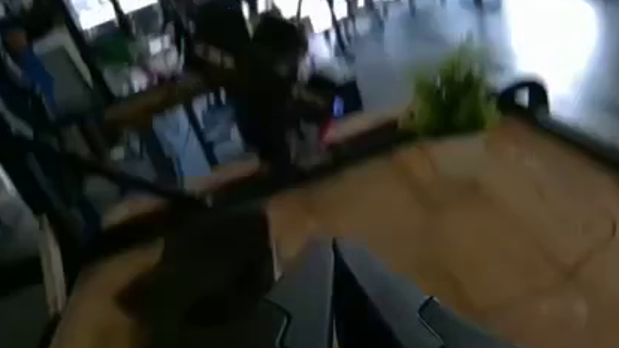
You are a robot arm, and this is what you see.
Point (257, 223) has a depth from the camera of 27 in.
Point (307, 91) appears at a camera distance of 23 in.
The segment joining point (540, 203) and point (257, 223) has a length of 14 in.
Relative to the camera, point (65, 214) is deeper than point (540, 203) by 8 in.
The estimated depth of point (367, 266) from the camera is 3 in.
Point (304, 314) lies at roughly 3 in from the camera.
